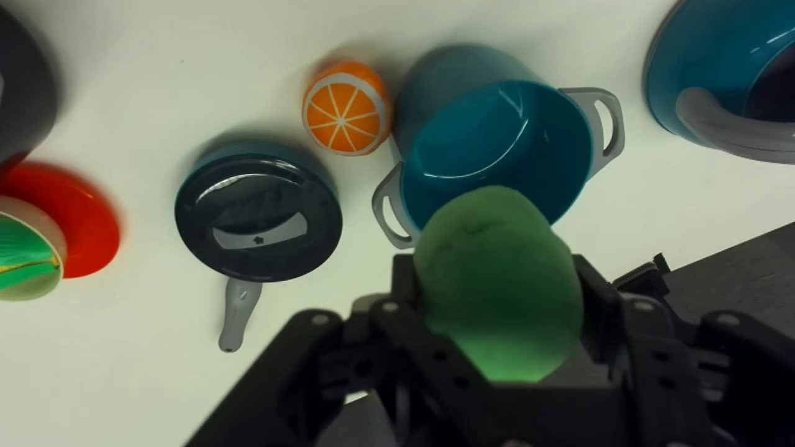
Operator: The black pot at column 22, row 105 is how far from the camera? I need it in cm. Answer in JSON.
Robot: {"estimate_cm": 22.7}
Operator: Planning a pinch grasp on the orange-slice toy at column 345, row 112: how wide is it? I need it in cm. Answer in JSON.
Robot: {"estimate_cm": 5.3}
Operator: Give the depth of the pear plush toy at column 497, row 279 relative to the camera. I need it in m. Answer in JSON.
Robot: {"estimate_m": 0.141}
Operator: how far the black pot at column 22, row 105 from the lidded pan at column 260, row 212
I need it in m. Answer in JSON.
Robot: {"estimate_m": 0.133}
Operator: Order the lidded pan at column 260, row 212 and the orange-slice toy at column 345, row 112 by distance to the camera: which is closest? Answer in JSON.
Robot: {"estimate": "orange-slice toy"}
